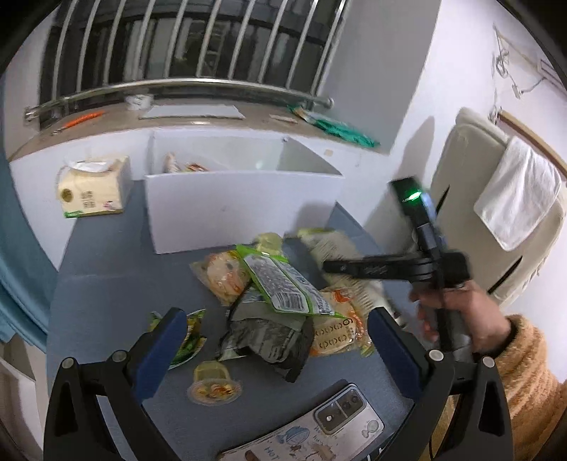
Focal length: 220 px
what's the real distance the grey-blue table at <106, 269> to the small jelly cup at <212, 384>
approx. 20.6 centimetres
Find the depth of the spot at pixel <338, 290>.
approx. 23.4 centimetres
what is distance of the phone at <319, 426> to the camera
approx. 15.0 centimetres
Roughly how far is the dark packet at <266, 336> from the white open box at <241, 202> in the actual scene?
approx. 16.3 centimetres
Find the depth of the small jelly cup at <212, 384>.
approx. 14.9 centimetres
What is the distance between the camera and the spot at pixel <176, 160>?
approx. 36.4 centimetres
Ranking the dark packet at <266, 336> and the grey-blue table at <106, 269> by distance from the camera, which comes out farther?
the grey-blue table
What is the distance between the camera and the spot at pixel <191, 242>?
approx. 27.4 centimetres
